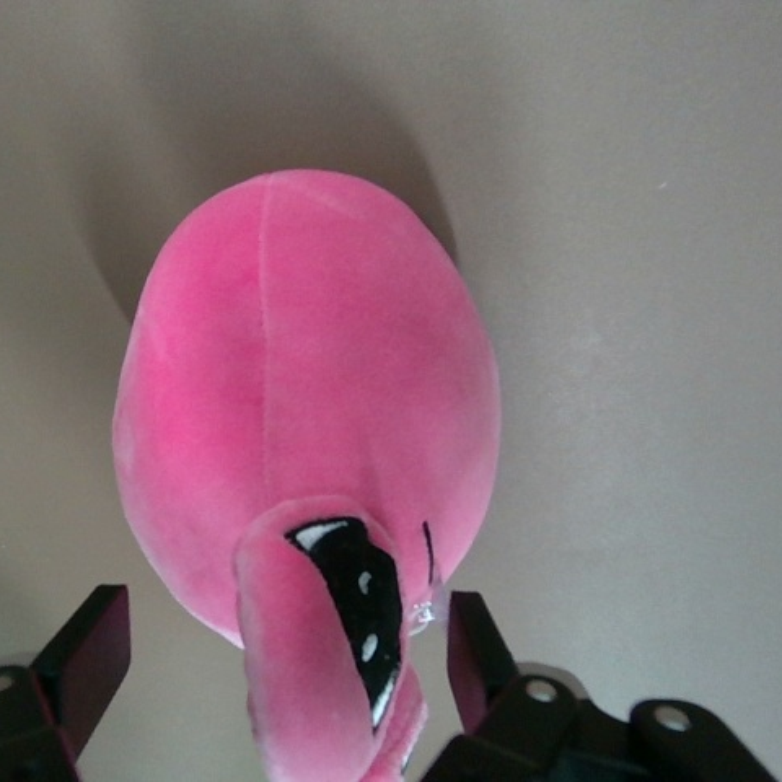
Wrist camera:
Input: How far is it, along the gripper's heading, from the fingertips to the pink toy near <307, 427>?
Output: 0.3 inches
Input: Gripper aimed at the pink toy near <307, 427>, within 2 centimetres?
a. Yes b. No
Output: b. No
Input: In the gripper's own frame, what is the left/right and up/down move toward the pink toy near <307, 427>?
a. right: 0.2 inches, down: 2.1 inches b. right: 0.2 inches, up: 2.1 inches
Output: b. right: 0.2 inches, up: 2.1 inches
